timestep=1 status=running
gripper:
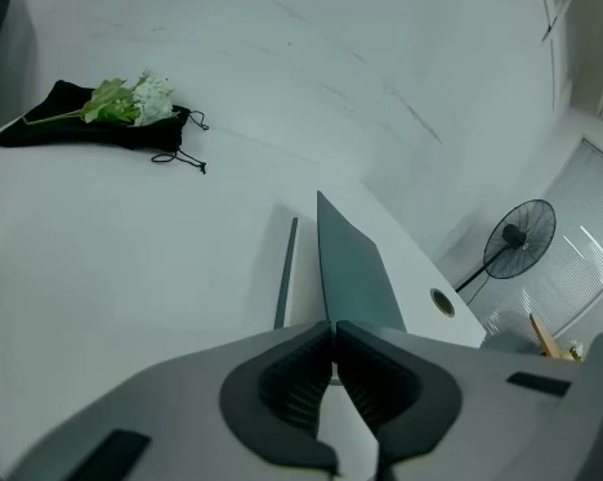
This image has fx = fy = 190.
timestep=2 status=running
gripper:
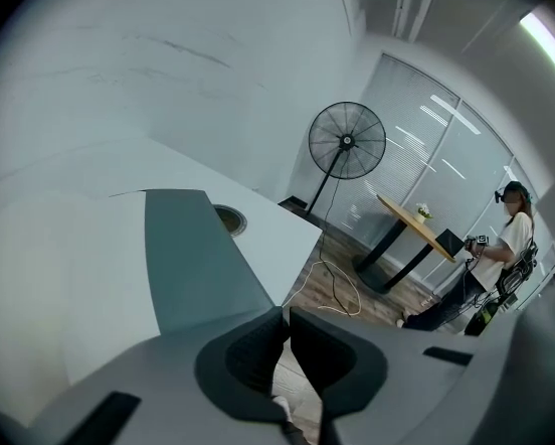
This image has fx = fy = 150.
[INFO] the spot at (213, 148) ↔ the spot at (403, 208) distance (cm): 199.5
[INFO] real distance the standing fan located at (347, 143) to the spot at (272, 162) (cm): 83.2
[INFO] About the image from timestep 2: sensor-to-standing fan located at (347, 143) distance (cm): 140.2
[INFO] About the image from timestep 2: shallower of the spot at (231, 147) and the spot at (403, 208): spot at (231, 147)
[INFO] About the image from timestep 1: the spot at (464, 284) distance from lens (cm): 144.3
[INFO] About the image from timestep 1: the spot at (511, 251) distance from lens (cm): 109.1
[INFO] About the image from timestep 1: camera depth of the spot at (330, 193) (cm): 44.0
